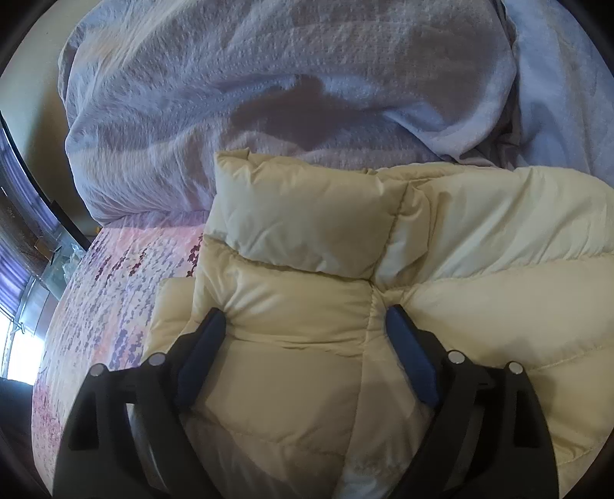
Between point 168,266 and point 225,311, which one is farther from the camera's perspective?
point 168,266

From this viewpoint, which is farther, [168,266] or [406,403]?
[168,266]

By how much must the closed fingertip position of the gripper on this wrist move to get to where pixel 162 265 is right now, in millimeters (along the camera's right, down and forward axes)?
(-132, -21, 57)

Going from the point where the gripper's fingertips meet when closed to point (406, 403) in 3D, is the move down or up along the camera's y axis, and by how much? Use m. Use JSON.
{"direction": "down", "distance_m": 0.024}

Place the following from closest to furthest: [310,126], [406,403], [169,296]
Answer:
[406,403], [169,296], [310,126]

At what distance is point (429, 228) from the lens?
0.10 m

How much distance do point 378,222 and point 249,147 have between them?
0.11 m

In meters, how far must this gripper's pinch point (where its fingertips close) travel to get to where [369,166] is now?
0.10

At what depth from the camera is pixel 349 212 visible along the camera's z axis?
0.09 m

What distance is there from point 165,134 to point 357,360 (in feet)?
0.70

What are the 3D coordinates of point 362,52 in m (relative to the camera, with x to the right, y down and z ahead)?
(0.031, -0.109, 0.092)

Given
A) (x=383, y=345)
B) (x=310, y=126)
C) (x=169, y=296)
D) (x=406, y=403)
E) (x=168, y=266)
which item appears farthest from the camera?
(x=168, y=266)

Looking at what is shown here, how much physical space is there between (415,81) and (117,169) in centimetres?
26.9

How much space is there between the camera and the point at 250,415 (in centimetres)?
7.6

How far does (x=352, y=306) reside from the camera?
0.339 feet

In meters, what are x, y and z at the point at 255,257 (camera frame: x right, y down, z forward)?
(-0.024, 0.003, 0.109)

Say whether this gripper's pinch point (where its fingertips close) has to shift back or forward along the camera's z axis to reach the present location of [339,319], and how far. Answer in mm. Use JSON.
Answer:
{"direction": "back", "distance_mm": 29}

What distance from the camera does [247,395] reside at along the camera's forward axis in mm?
83

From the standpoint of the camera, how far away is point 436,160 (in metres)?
0.14

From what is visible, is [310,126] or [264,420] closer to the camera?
[264,420]

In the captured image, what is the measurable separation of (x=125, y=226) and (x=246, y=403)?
304 millimetres

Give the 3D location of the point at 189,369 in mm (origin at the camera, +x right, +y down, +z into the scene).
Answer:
(-42, 43, 70)

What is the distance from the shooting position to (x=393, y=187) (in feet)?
0.29

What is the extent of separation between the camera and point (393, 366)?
0.09 m

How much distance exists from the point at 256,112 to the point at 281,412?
0.17 metres

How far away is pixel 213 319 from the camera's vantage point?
0.314 ft

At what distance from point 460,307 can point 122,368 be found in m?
0.23
